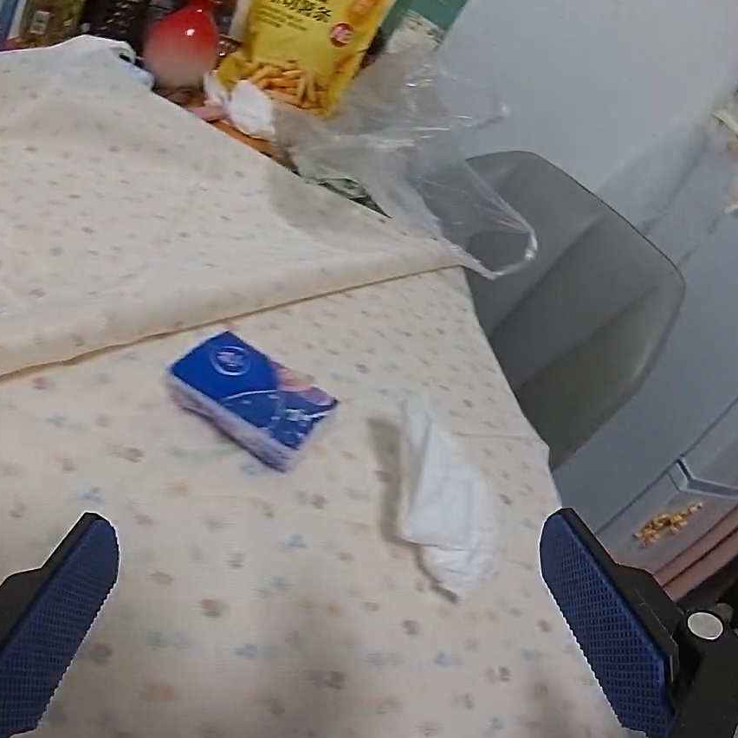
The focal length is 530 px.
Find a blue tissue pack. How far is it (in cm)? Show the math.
Pixel: (266, 404)
Edges: (188, 352), (310, 437)
Size in the image = sqrt((310 - 188)^2 + (437 - 352)^2) = 149 px
Real size: about 7.2 cm
Depth = focal length * real size / size in the image = 530 * 7.2 / 149 = 25.6 cm
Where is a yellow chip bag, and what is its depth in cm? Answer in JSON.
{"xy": [319, 6], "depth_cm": 60.9}
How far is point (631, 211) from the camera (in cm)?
107.0
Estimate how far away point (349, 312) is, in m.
0.389
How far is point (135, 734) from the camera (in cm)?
13.2
